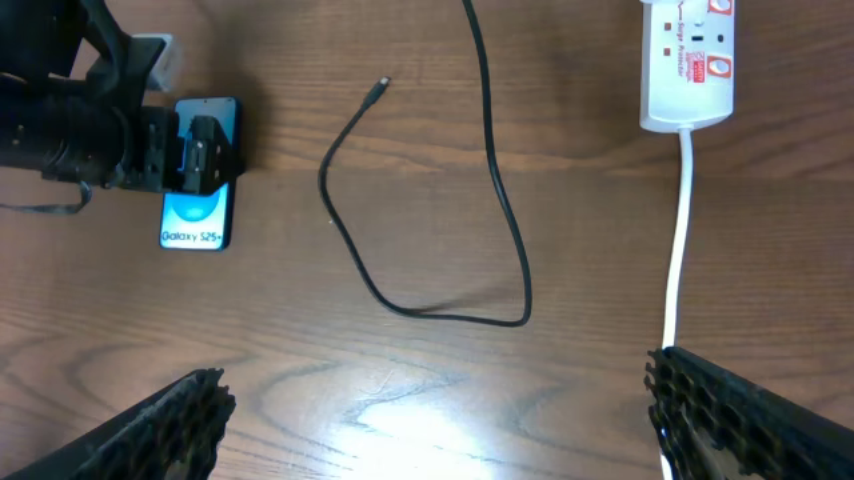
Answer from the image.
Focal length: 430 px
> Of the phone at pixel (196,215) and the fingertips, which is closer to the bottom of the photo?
the fingertips
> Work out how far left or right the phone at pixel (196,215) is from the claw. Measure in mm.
left: 224 millimetres
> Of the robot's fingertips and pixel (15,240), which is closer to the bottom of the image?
the robot's fingertips
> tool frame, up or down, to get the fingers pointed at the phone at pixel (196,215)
down
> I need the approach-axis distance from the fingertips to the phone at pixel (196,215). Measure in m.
approximately 0.319 metres
